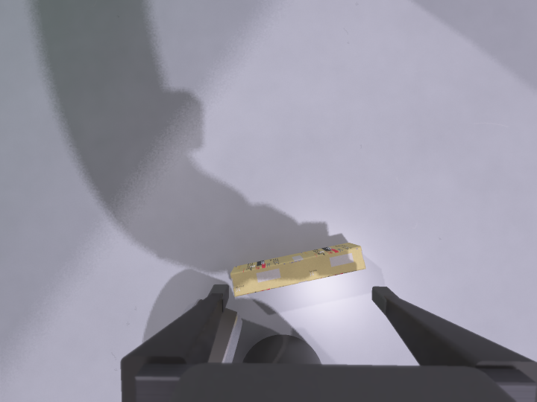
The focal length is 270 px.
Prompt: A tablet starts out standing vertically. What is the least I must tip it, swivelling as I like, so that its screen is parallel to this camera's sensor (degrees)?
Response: about 86 deg

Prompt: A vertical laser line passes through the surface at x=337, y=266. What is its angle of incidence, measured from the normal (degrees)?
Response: about 0 deg

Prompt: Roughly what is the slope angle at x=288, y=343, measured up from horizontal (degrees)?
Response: about 88 deg

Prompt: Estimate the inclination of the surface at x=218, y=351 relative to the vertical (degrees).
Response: about 41 deg

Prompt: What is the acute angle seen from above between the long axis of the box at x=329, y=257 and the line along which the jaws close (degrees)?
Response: about 12 deg

